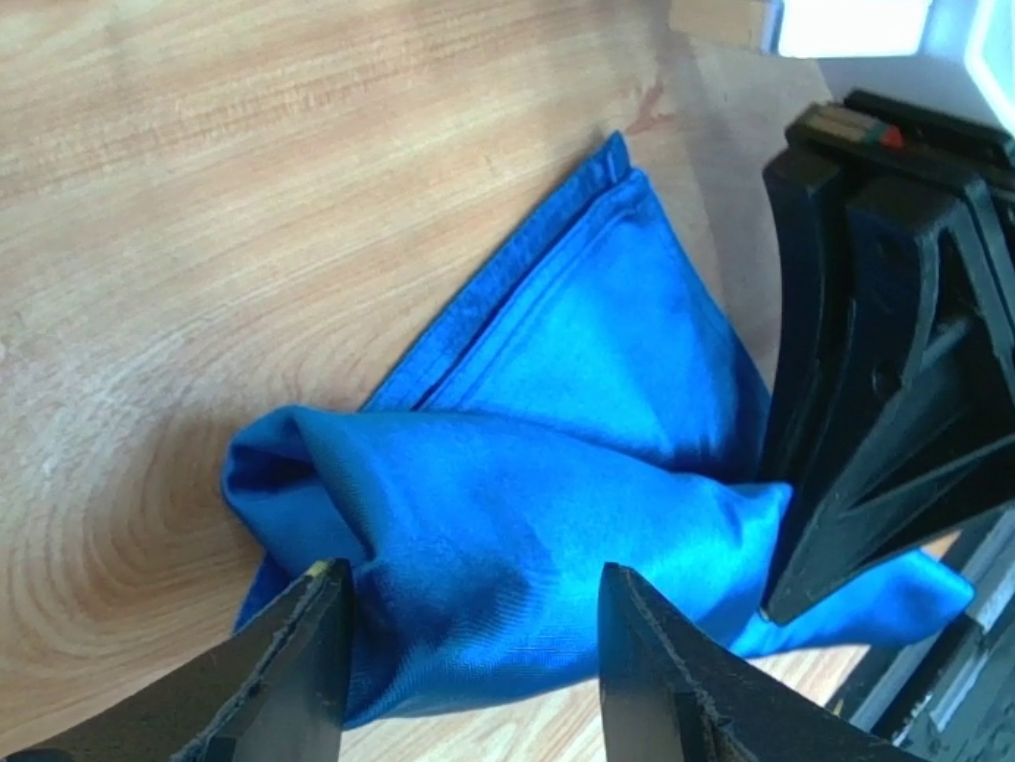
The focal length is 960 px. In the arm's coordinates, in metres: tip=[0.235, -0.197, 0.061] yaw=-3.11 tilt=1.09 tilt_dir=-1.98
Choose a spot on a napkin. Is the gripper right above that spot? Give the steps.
Napkin: pixel (562, 441)
Going straight down, the gripper lands at: (391, 584)
Error right in the picture ~ 0.061 m
Error up in the picture ~ 0.030 m
Picture right, in the arm's axes = (cos(yaw), sin(yaw)) = (cos(-3.11), sin(-3.11)) = (-1.000, -0.032)
Picture up, in the arm's axes = (-sin(yaw), cos(yaw)) = (0.032, -1.000)
Move = error right * picture right + error up * picture up = 0.061 * (-1.000, -0.032) + 0.030 * (0.032, -1.000) = (-0.060, -0.032) m
Goal = tip + move = (0.235, -0.197) + (-0.060, -0.032) = (0.175, -0.229) m
Distance to move = sqrt((-0.060)**2 + (-0.032)**2) = 0.068 m
Lined up (within 0.02 m)? 0.068 >= 0.02, so no
